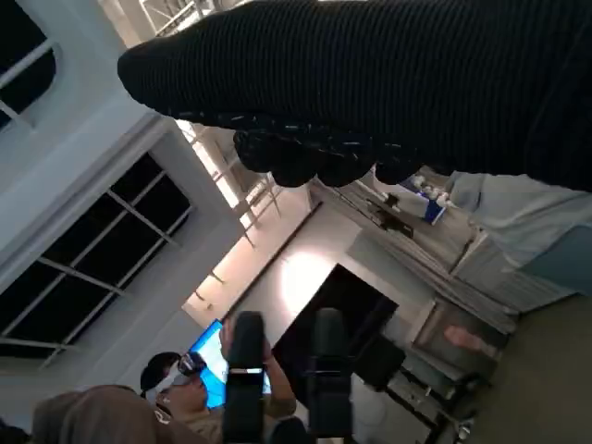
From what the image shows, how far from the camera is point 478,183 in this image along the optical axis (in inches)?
43.36

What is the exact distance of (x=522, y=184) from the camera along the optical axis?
0.971 metres

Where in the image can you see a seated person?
[177, 388]
